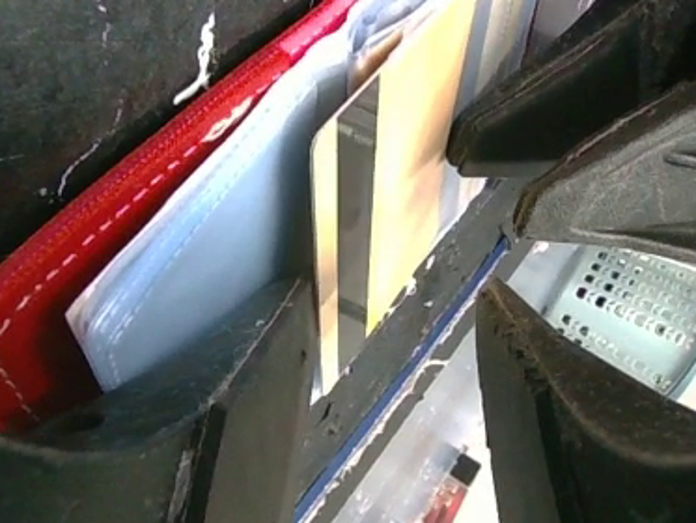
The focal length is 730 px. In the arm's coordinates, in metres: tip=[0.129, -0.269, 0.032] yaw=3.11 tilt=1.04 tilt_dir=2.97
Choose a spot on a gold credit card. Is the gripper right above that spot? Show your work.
Gold credit card: at (402, 169)
Going straight down, the gripper lands at: (350, 269)
Gap right in the picture ≈ 0.021 m
Gap up in the picture ≈ 0.011 m
Picture right, in the arm's axes = (cos(yaw), sin(yaw)) = (cos(3.11), sin(3.11)) = (-1.000, 0.032)
Picture up, in the arm's axes = (-sin(yaw), cos(yaw)) = (-0.032, -1.000)
Move = gap right * picture right + gap up * picture up = 0.021 * (-1.000, 0.032) + 0.011 * (-0.032, -1.000) = (-0.021, -0.010) m
New position = tip + move = (0.129, -0.269) + (-0.021, -0.010) = (0.108, -0.279) m
Length of the move = sqrt((-0.021)^2 + (-0.010)^2) = 0.023 m
Lined up (within 0.02 m)? 0.023 >= 0.02, so no
